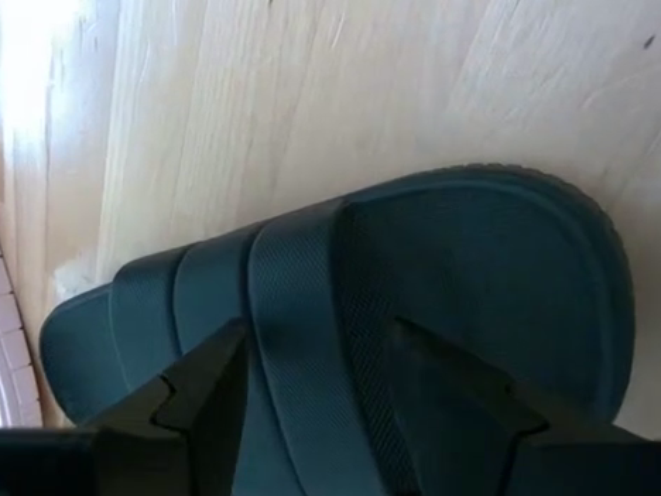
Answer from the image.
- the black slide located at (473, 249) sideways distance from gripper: right by 39 mm
